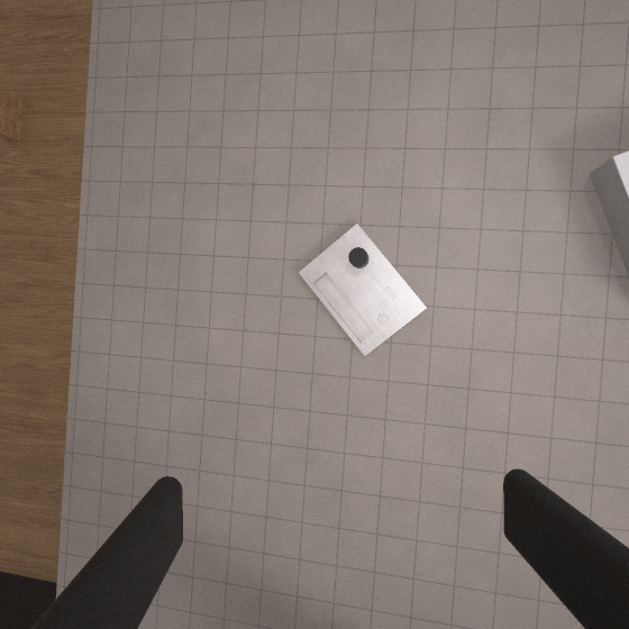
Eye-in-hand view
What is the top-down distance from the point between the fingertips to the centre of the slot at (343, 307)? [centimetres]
7.2 centimeters

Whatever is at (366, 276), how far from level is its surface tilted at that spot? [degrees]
0°

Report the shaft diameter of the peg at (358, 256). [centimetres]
1.7 centimeters

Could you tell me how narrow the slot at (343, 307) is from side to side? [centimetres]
1.6 centimeters

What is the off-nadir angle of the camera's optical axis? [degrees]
10°

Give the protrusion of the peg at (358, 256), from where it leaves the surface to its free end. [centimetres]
1.8 centimeters

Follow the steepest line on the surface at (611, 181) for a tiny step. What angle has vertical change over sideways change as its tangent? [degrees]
90°

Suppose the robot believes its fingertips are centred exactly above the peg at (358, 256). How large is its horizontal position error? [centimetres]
10.9 centimeters

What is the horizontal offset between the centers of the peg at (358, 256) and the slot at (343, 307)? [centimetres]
4.7 centimeters

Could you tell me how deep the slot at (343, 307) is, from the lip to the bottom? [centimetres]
0.7 centimeters

